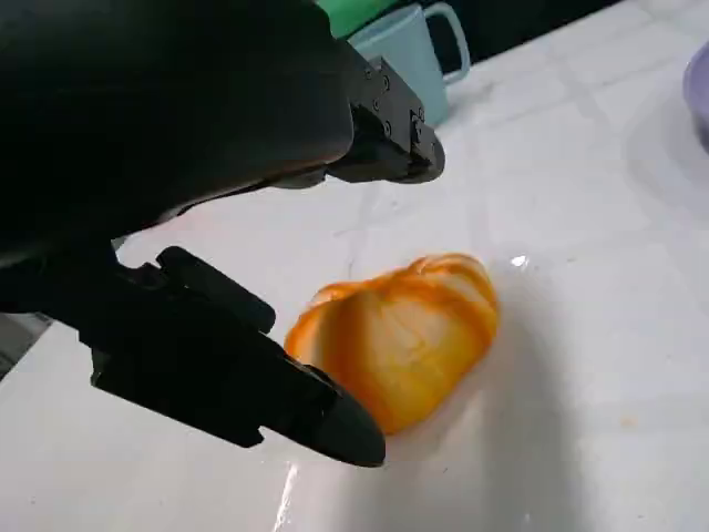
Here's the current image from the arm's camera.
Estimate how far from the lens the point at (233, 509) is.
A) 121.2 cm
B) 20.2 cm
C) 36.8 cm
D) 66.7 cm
B)
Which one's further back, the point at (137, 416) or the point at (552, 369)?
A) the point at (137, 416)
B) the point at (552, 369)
A)
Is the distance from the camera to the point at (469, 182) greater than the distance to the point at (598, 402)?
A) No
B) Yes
B)
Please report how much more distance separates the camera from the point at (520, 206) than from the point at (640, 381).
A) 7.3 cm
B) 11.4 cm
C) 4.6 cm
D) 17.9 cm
B)
